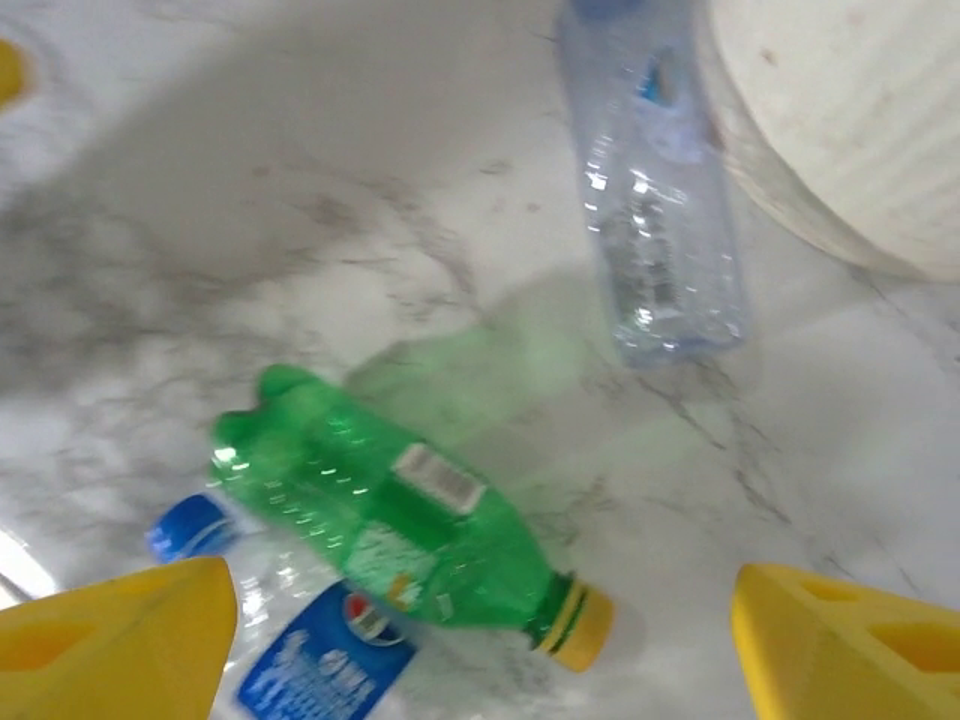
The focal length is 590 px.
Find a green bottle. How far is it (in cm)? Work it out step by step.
Location: (411, 525)
Edge pixels: (236, 412), (600, 648)
Span in the image = sqrt((600 - 236)^2 + (648 - 412)^2) = 434 px
True span: about 15.7 cm
Distance from the camera = focal length * true span / span in the image = 590 * 15.7 / 434 = 21.3 cm
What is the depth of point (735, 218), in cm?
26.6
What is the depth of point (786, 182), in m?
0.237
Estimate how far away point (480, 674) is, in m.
0.248
